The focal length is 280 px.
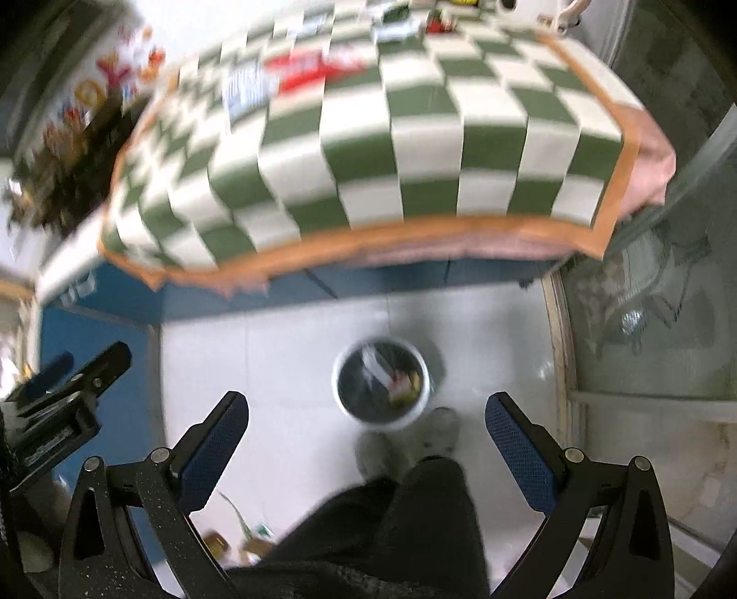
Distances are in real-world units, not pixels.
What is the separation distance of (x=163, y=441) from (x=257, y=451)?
591mm

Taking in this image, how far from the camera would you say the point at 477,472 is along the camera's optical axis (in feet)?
2.674

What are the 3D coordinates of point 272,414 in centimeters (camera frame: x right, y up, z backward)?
(-36.2, -37.8, -100.5)

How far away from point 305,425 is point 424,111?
1001mm

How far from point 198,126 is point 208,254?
0.719 ft

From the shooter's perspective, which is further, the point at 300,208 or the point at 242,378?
the point at 242,378

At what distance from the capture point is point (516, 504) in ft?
2.476

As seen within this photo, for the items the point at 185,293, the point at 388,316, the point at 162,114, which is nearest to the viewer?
the point at 162,114

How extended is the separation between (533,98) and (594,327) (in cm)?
74.2

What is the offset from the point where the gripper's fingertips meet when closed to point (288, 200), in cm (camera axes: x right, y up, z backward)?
(-9.9, 18.1, -19.7)

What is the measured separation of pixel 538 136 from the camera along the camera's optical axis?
0.734ft

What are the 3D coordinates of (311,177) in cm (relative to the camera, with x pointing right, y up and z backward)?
(-6.3, 15.9, -29.5)

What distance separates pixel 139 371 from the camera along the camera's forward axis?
1000mm

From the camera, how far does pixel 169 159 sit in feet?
1.032

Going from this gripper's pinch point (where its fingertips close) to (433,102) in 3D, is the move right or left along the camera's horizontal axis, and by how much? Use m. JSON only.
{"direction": "right", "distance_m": 0.070}

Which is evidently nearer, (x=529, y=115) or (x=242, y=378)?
(x=529, y=115)

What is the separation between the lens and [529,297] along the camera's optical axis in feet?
2.936

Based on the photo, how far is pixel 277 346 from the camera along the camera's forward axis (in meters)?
1.051

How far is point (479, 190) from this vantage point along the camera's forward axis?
32.0 cm

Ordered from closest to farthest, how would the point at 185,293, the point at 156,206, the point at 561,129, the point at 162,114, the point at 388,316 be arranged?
1. the point at 561,129
2. the point at 156,206
3. the point at 162,114
4. the point at 185,293
5. the point at 388,316

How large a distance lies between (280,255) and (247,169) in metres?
0.164

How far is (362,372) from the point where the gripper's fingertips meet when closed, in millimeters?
722

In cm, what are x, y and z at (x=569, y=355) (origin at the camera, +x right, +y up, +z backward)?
(69.7, -13.6, -79.0)

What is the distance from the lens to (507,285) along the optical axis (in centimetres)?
92.0

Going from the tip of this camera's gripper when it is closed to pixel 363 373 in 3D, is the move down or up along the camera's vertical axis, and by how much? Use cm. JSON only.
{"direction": "down", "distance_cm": 13.7}

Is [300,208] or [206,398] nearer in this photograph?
[300,208]

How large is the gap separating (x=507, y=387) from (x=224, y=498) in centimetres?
126.6
